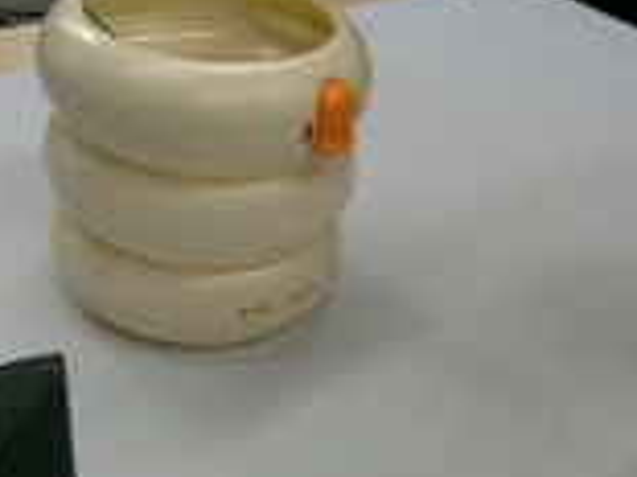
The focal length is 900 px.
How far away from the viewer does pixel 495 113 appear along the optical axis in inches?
19.26

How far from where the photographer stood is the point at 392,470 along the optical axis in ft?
0.87

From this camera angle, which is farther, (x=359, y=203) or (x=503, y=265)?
(x=359, y=203)

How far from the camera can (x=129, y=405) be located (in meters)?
0.28

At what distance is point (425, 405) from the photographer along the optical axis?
292 mm

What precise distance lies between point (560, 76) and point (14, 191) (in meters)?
0.33

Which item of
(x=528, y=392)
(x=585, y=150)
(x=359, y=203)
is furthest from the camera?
(x=585, y=150)

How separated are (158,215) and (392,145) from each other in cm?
19.8

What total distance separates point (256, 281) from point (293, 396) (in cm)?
3.9

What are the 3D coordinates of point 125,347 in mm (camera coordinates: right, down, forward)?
(-64, 37, 297)

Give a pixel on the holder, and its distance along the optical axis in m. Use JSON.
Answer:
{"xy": [203, 158], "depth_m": 0.255}

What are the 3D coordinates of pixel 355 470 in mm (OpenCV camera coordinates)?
(11, 70, 264)

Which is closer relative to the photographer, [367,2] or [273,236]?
[273,236]

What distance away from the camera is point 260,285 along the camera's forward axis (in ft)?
0.94

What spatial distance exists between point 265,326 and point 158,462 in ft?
0.20

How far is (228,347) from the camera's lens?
0.995ft

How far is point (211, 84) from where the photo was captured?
0.814 feet

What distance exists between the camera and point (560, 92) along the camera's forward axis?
524 mm
